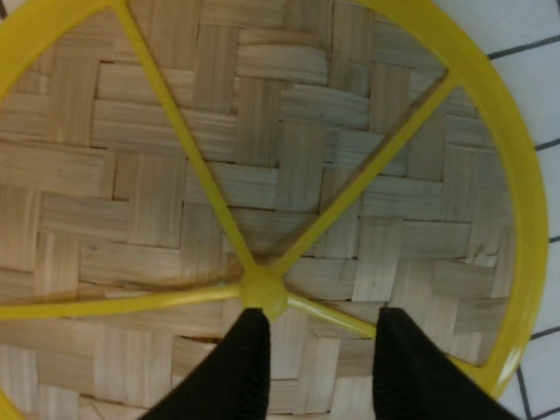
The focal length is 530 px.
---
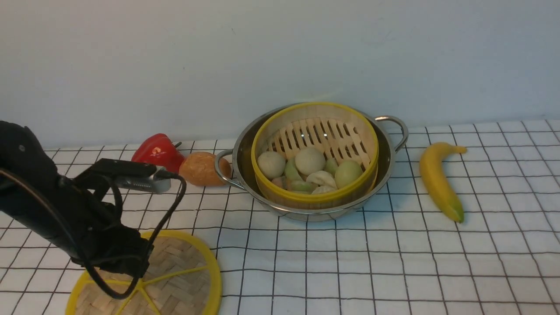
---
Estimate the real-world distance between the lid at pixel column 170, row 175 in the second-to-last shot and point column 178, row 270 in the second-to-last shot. 1.2 inches
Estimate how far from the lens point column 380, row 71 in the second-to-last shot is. 6.7 inches
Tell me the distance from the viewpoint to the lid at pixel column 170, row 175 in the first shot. 6.7 inches
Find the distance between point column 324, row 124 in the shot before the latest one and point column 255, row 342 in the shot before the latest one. 3.7 inches
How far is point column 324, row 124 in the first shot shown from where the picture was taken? 6.7 inches
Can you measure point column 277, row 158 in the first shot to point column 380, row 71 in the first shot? 1.7 inches
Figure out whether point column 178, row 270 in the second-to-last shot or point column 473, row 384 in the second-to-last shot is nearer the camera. point column 473, row 384 in the second-to-last shot
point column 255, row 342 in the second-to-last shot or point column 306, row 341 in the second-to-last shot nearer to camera point column 255, row 342 in the second-to-last shot
